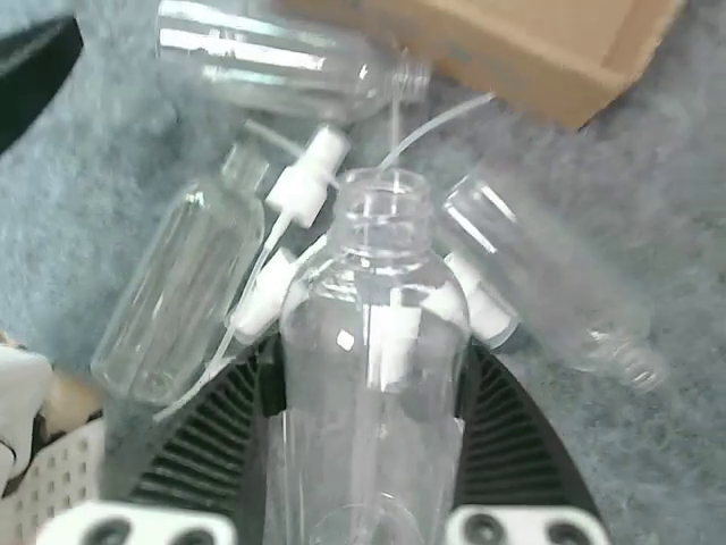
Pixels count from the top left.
Input: If you measured from the camera, how much farther would pixel (539,349) be than the box located at (545,55), in millimeters? Answer in JSON.
Output: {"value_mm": 38}
Input: If you measured from the camera, how much farther would pixel (636,437) be than pixel (598,89), in millimeters? Answer in JSON.
Output: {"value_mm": 37}
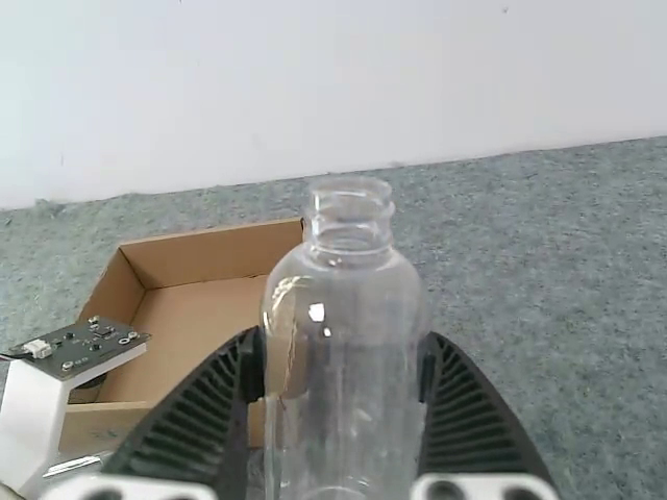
Input: If you measured from the camera, how much farther would pixel (359,50) be than pixel (491,476), in millimeters? Answer in JSON.
Output: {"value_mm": 323}
Input: If you measured from the camera, how much farther would pixel (230,178) be than pixel (590,469), in millimeters? Answer in JSON.
Output: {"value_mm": 269}
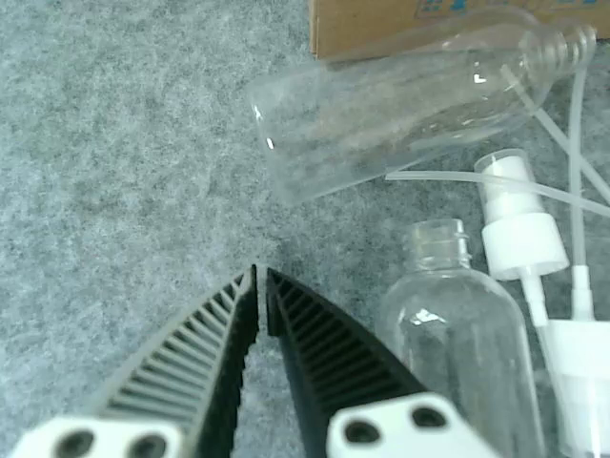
Input: If you measured from the camera, how much farther would pixel (134,238) be than the uncapped bottle located at (467,316), in millimeters? Answer in JSON.
Output: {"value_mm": 44}
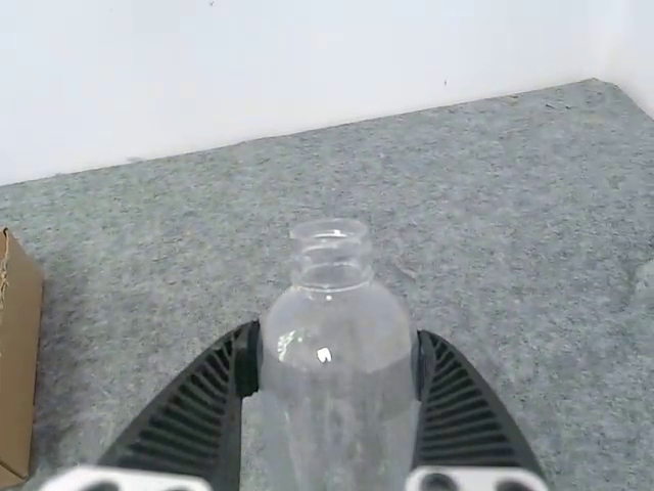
Input: If you measured from the camera, how much farther would pixel (186,39) be than pixel (453,364), in millimeters? Answer in JSON.
Output: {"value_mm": 283}
